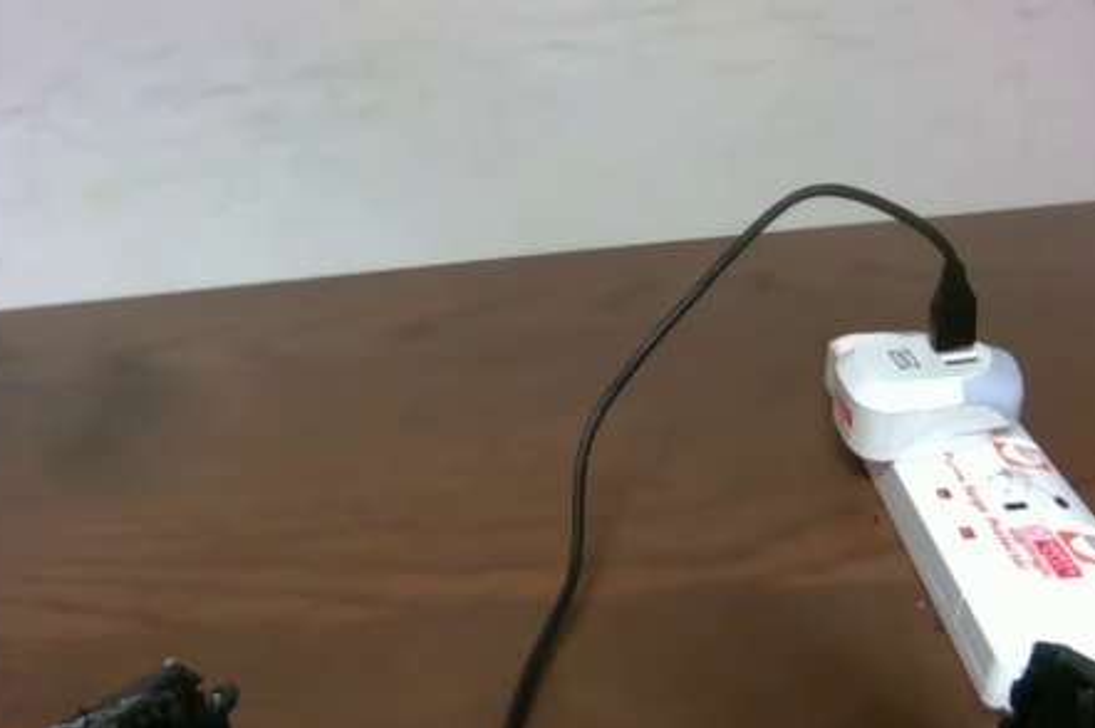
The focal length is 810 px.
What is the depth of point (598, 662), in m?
0.290
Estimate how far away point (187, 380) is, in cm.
50.0
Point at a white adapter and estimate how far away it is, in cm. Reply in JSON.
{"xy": [1034, 580], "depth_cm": 26.5}
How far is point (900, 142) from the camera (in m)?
0.558
